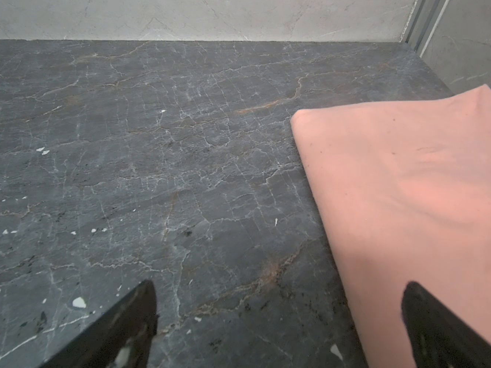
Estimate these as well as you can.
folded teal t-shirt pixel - not in view
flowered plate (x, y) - can't see any flowered plate
